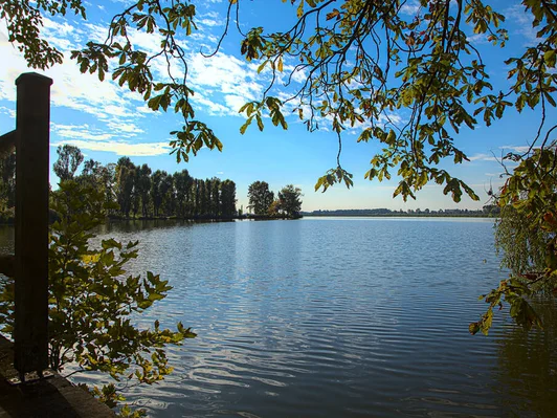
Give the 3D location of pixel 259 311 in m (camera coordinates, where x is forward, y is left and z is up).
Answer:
(10.85, 0.58, -3.06)

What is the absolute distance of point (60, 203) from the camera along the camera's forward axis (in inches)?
103

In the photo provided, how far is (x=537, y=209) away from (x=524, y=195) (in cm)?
1012

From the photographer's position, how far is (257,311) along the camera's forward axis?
1086 centimetres

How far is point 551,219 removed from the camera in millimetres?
2089

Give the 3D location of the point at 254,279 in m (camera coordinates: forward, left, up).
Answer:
(16.26, 1.05, -3.14)

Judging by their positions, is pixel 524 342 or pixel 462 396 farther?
pixel 524 342

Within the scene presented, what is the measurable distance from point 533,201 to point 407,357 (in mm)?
5872

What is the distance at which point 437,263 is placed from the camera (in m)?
20.8

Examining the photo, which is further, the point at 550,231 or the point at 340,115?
the point at 340,115

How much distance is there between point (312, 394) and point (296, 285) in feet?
29.8

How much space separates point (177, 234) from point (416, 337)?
4078 centimetres

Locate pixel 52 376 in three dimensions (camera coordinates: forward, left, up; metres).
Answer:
(2.02, 1.25, -0.93)

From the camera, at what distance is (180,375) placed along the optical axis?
637 cm

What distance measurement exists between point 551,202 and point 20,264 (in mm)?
3212

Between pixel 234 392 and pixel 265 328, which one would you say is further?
pixel 265 328

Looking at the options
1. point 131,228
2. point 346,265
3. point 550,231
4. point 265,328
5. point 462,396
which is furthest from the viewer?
point 131,228

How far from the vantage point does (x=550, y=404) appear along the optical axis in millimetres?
5526

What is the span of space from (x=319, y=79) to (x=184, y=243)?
31073 mm

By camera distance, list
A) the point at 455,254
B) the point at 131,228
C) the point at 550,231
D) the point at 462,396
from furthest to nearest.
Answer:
the point at 131,228 > the point at 455,254 > the point at 462,396 > the point at 550,231

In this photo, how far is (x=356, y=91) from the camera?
3648 millimetres

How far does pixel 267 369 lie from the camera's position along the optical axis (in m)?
6.68

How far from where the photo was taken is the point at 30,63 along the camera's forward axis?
6.24m
